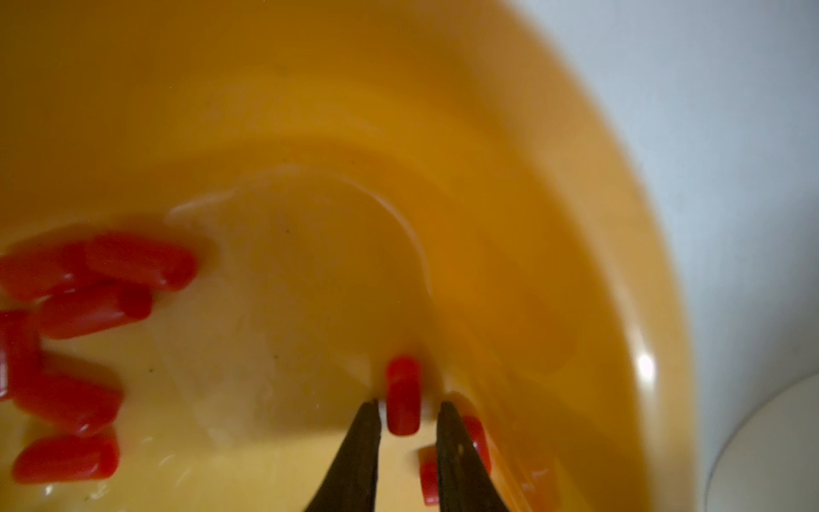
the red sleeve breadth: 1.1 centimetres.
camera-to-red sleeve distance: 9.0 centimetres.
